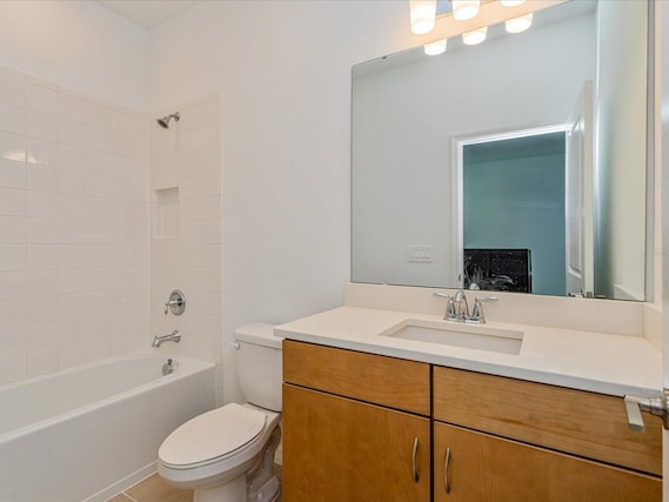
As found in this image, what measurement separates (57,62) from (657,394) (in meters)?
2.96

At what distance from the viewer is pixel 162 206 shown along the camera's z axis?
2.55m

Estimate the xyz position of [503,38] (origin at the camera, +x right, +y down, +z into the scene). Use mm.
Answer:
(643, -812, 1427)

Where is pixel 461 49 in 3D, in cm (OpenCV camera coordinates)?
(51, -81, 150)

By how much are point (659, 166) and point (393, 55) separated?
1.07m

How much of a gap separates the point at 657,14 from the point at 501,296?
979 mm

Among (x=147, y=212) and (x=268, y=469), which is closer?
(x=268, y=469)

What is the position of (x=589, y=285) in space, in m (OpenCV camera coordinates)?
(0.87, 0.12, 1.29)

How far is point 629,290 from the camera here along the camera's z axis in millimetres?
1232

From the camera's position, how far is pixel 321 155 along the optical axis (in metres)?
1.84

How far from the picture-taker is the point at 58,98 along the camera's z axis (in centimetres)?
208

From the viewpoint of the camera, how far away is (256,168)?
2051mm

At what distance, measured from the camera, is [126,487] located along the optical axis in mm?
1766

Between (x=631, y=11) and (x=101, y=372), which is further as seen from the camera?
(x=101, y=372)

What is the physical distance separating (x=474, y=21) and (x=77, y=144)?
224 cm

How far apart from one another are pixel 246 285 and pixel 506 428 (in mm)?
1527

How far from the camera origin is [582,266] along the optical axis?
1300 mm

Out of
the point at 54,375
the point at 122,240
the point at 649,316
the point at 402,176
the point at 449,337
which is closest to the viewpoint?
the point at 649,316

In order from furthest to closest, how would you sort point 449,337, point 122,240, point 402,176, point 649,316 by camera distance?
point 122,240, point 402,176, point 449,337, point 649,316

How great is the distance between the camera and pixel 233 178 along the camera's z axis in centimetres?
214

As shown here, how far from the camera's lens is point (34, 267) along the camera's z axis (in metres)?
1.98

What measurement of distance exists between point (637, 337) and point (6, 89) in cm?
298

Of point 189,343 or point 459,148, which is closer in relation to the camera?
point 459,148
